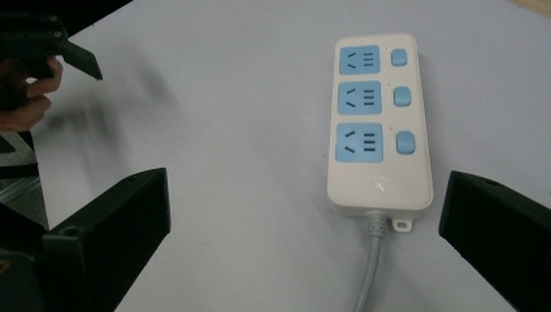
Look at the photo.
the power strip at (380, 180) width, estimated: 68mm.
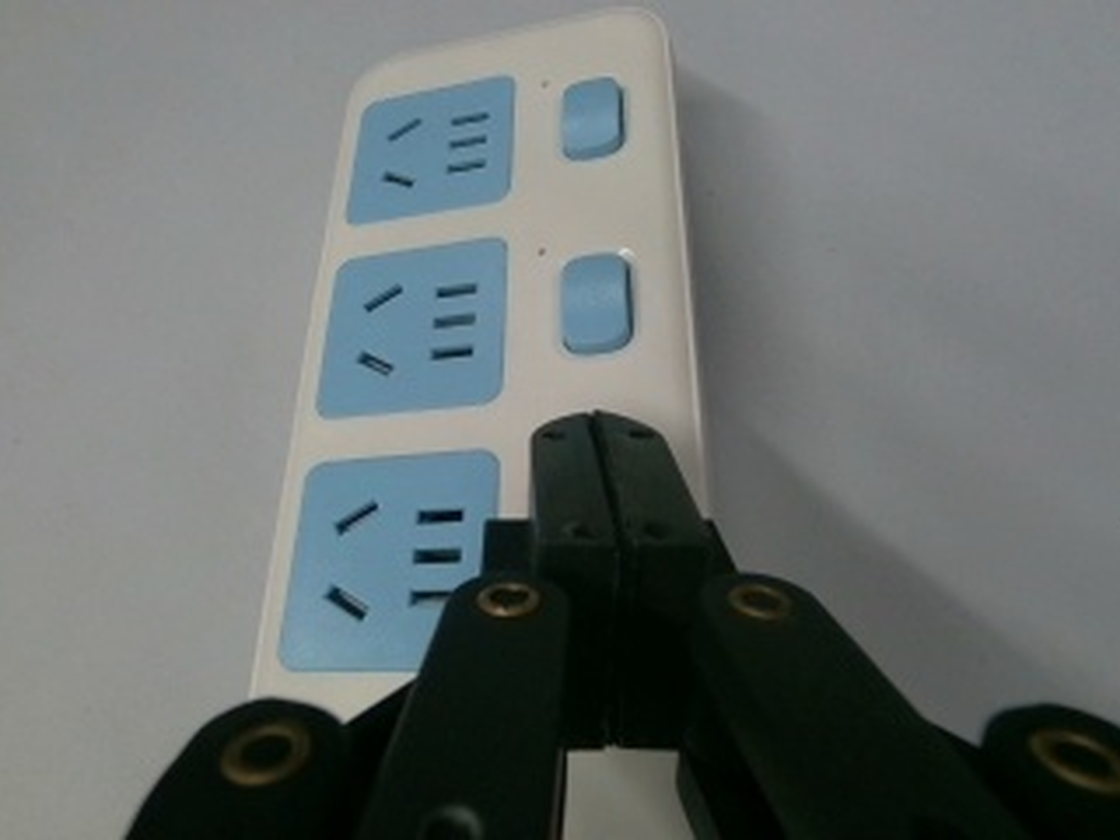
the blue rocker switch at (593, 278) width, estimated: 12mm.
